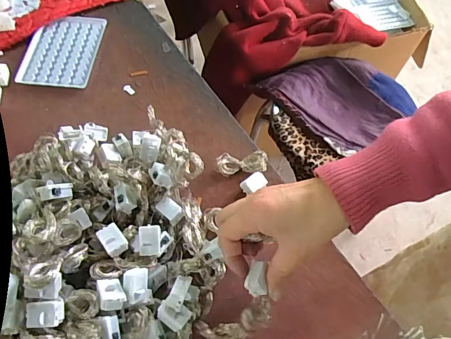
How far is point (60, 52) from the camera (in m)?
0.54
